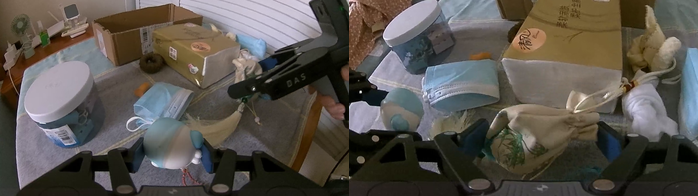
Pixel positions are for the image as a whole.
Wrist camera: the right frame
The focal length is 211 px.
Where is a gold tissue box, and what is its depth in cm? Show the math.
Location: (566, 39)
Endpoints: (508, 48), (621, 48)
Size in pixels = 621 − 508 = 113 px
True size ≈ 9.4 cm
Distance from the camera = focal length × true size / size in pixels = 211 × 9.4 / 113 = 17.6 cm
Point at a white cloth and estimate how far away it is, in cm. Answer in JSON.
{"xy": [648, 110], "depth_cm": 14.1}
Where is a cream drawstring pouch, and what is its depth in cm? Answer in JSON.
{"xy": [532, 135], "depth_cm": 11.5}
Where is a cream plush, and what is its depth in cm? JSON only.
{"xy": [651, 48], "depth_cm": 19.2}
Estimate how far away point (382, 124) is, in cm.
21.3
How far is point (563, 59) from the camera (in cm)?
15.7
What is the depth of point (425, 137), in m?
0.19
